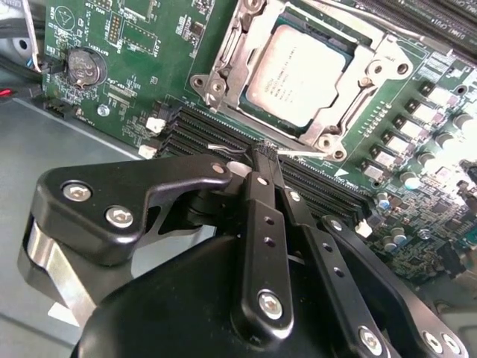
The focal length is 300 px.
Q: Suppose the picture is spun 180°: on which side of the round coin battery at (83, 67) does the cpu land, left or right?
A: Left.
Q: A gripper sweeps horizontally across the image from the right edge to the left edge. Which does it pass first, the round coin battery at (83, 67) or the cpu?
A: The cpu.
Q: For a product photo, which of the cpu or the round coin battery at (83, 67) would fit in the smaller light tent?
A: The round coin battery.
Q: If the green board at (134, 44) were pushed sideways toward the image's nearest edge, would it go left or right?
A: Left.
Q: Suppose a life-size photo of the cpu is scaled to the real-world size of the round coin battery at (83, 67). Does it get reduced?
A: Yes.
